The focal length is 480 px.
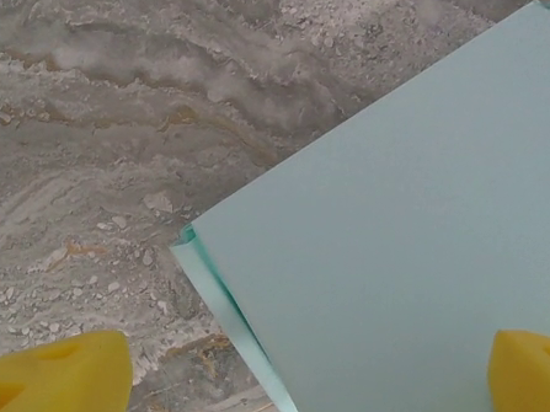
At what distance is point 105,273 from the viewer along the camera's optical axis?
0.601 feet

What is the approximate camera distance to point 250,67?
0.619ft

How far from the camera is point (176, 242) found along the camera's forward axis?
18.7 centimetres

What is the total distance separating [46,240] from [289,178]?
9.5 cm

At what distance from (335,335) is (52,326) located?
0.12 metres

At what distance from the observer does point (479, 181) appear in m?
0.13

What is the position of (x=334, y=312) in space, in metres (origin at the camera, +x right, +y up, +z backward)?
(0.015, -0.026, -0.121)

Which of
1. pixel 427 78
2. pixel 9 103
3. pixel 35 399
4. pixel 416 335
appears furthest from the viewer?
pixel 9 103

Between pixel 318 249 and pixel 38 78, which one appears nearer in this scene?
pixel 318 249

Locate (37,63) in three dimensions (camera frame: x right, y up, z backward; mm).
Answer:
(-87, 52, -178)

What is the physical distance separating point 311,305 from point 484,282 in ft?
0.14

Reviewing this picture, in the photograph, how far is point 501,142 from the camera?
0.450 feet

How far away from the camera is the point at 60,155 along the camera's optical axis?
0.591 feet

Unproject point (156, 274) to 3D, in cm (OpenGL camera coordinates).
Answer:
(-4.4, -2.6, -18.6)

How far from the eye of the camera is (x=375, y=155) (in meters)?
0.15

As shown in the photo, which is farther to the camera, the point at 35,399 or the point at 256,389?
the point at 256,389

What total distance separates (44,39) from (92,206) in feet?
0.21

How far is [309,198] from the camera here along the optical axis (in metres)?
0.14

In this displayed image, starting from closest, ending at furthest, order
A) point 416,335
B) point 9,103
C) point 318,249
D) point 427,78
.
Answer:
point 416,335
point 318,249
point 427,78
point 9,103

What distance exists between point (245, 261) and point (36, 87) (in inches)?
4.21

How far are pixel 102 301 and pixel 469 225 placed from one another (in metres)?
0.13

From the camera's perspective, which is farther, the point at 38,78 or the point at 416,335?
the point at 38,78

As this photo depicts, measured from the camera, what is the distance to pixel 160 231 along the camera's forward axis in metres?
0.19
